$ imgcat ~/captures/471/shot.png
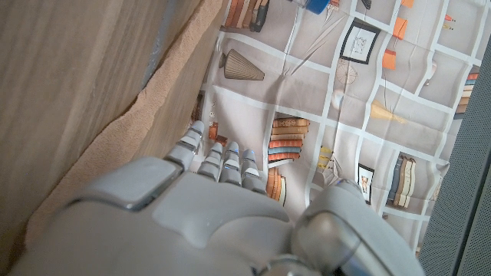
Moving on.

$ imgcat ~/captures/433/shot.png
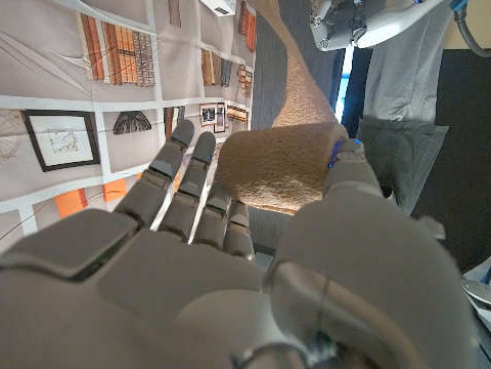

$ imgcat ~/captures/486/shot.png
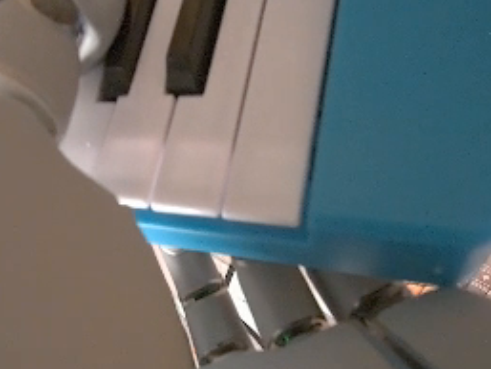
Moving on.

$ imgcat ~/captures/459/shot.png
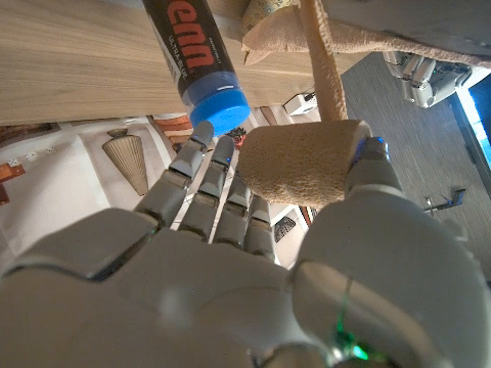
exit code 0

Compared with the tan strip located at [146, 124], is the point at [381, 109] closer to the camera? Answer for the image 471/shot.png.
no
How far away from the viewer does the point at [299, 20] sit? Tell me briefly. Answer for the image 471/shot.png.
The camera is 19.8 inches from the point at [299, 20].
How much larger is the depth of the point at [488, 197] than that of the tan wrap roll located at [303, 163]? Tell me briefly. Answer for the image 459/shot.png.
About 53.9 inches further away.
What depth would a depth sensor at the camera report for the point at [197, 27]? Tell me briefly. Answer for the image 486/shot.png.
Depth: 3.8 inches.
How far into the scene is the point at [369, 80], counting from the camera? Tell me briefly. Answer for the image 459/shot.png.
Close to 70.9 inches.
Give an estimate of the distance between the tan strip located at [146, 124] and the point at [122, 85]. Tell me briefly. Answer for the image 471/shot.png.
Looks like 3.0 inches.
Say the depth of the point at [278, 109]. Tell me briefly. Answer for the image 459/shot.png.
Approximately 35.2 inches.
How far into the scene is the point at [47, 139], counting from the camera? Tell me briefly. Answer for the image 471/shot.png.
It's about 4.9 inches away.
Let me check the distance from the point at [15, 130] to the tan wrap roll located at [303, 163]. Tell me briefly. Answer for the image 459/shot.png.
The distance is about 20.0 inches.
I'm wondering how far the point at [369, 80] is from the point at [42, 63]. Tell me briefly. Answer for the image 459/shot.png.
Just about 80.1 inches.
